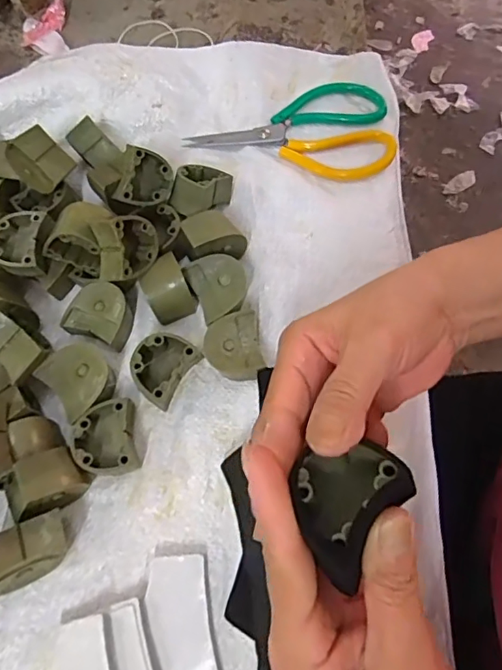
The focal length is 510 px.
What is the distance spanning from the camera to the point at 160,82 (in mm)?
455

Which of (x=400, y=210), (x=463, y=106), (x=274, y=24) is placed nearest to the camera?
(x=400, y=210)

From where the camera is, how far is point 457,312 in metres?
0.276

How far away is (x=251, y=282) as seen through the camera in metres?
0.416

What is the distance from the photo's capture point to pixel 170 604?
35.5 centimetres

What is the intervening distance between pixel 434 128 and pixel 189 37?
3.086ft

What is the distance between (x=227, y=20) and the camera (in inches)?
20.19

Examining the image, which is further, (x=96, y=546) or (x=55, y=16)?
(x=55, y=16)

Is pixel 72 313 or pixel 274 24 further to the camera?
pixel 274 24

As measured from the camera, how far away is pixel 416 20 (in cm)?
132.8

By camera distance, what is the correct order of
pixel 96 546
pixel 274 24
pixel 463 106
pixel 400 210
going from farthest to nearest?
pixel 463 106 → pixel 274 24 → pixel 400 210 → pixel 96 546

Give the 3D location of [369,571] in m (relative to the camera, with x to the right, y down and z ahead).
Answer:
(0.048, 0.087, 0.226)

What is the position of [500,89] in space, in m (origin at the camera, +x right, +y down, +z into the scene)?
(0.682, -0.670, 1.237)

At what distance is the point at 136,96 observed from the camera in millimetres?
455

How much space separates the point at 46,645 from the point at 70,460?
101 mm

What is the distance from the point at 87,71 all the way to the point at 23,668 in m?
0.447

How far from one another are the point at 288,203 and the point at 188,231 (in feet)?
0.318

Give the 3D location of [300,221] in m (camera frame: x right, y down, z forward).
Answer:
(0.044, -0.101, 0.423)

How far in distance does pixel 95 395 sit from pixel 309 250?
7.55 inches

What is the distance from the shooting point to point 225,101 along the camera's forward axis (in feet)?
1.511

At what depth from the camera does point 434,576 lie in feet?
1.184

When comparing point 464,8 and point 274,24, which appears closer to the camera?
point 274,24

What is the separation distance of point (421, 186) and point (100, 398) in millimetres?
1052
